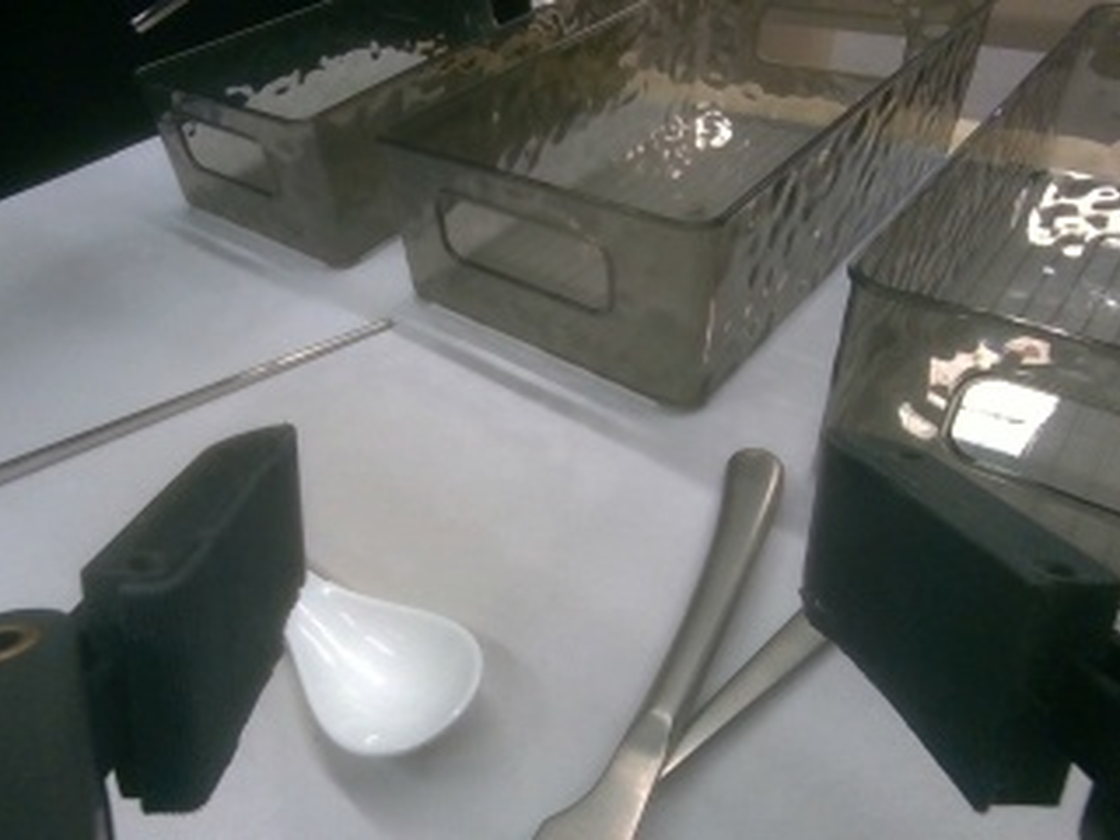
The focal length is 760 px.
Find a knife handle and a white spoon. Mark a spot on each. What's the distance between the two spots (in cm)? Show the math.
Knife handle: at (705, 614), depth ≈ 21.1 cm
White spoon: at (379, 670), depth ≈ 21.4 cm
Offset in the image plane ≈ 9.2 cm
Depth offset = 21.4 - 21.1 = 0.3 cm
Distance = sqrt(offset in the image plane^2 + depth offset^2) = sqrt(9.2^2 + 0.3^2) = 9.2 cm
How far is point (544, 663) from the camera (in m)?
0.211
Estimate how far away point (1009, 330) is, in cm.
17.6
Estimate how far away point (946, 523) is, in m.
0.074
